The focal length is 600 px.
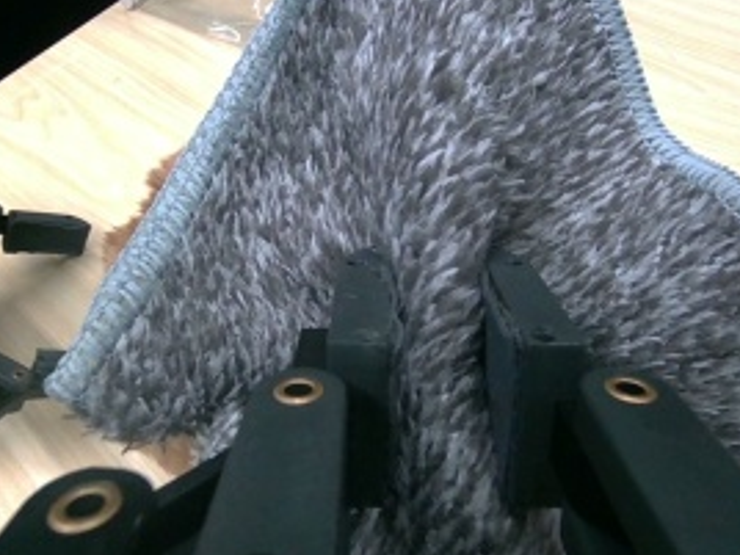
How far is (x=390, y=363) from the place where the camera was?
0.077 metres

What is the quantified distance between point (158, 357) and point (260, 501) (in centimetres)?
4.8

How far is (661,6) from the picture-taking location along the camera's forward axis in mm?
380

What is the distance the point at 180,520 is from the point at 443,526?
3.7 cm

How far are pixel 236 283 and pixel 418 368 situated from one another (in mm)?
34

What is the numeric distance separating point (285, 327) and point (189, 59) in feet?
1.275

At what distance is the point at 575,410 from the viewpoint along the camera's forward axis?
71mm

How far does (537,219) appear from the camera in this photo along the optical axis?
0.359 feet

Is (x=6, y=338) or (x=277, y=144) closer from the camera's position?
(x=277, y=144)

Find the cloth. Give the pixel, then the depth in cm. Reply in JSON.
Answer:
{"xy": [456, 161], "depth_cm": 9.7}

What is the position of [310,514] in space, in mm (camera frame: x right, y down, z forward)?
(-5, 21, 53)

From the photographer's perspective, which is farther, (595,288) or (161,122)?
(161,122)

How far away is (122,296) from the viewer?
0.095 m

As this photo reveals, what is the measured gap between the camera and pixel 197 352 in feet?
0.318

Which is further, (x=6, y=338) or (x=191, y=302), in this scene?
(x=6, y=338)

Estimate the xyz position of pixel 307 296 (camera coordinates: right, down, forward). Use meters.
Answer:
(-0.010, 0.003, 0.101)

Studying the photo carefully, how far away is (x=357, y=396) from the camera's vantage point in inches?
2.98

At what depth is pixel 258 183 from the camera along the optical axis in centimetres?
10.2
